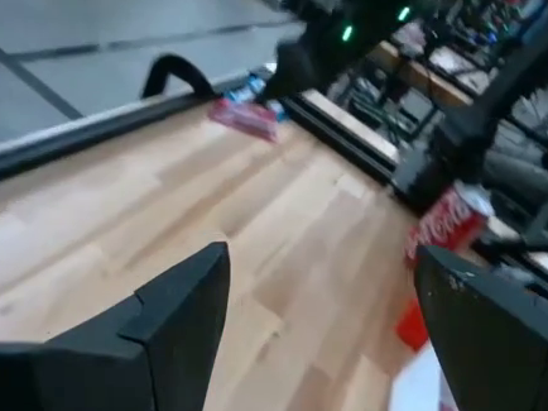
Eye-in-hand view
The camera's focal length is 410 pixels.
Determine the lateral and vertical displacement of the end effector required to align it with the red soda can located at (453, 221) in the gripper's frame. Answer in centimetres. Right: 19.5 centimetres, then down: 15.3 centimetres.
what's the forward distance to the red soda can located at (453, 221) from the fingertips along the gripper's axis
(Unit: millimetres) 373 millimetres.
